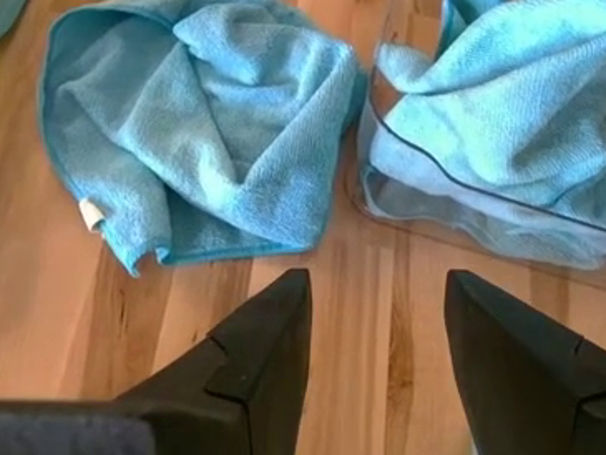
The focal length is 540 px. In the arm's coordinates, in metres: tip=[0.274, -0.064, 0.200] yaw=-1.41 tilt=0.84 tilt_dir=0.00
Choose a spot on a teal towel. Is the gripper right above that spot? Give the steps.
Teal towel: pixel (547, 98)
Going straight down, the gripper lands at: (288, 411)
Offset right in the picture ≈ 0.109 m
Offset up in the picture ≈ 0.130 m
Picture right, in the arm's axes = (cos(yaw), sin(yaw)) = (cos(-1.41), sin(-1.41)) = (0.160, -0.987)
Picture up, in the arm's axes = (-sin(yaw), cos(yaw)) = (0.987, 0.160)
Move = offset right × picture right + offset up × picture up = 0.109 × (0.160, -0.987) + 0.130 × (0.987, 0.160) = (0.146, -0.087) m
New position = tip + move = (0.274, -0.064) + (0.146, -0.087) = (0.420, -0.151) m
Distance to move = √(0.146² + (-0.087)²) = 0.170 m
Lined up (within 0.02 m)? 0.170 ≥ 0.02, so no
